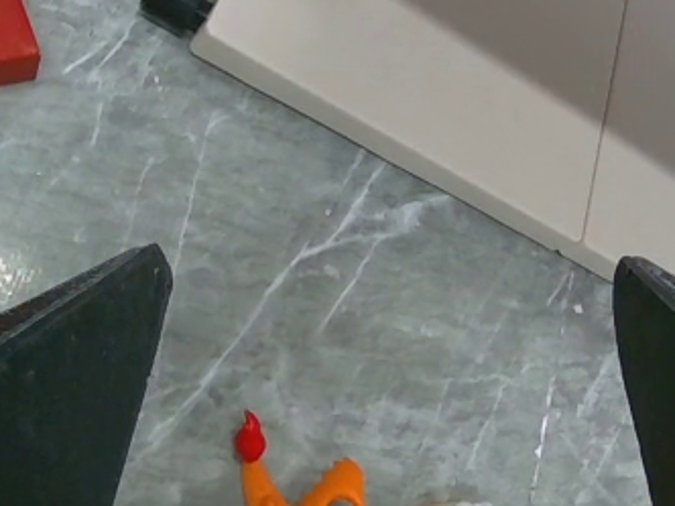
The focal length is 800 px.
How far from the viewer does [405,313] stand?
405 mm

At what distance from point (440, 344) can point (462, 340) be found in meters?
0.014

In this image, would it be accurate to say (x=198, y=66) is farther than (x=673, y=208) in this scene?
No

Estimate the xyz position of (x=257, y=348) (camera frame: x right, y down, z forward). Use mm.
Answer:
(-35, 42, 368)

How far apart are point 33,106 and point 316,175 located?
13.0cm

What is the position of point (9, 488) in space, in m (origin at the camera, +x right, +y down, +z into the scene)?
(-0.039, 0.028, 0.101)

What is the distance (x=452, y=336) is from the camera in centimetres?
41.5

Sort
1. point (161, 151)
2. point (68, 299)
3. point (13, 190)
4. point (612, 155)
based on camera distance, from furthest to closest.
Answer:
point (612, 155)
point (161, 151)
point (13, 190)
point (68, 299)

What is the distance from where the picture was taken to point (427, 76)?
1.325 ft

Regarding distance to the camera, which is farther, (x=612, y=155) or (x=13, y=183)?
(x=612, y=155)

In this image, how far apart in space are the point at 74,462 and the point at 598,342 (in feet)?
1.277

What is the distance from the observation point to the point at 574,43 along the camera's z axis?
0.456m

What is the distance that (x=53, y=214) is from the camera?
339 mm

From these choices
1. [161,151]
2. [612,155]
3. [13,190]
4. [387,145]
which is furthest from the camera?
[612,155]

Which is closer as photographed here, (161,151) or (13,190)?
(13,190)

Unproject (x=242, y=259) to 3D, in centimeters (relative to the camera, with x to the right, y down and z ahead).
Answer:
(-4.2, 0.2, 37.2)

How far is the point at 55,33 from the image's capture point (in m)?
0.350

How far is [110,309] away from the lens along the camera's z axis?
13.0cm

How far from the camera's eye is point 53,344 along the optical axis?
0.363 feet

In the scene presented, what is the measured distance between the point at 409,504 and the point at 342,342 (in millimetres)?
84

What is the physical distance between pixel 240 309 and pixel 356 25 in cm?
14.9

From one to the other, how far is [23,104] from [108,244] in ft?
0.223

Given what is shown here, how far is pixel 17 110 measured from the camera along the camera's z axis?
0.339m
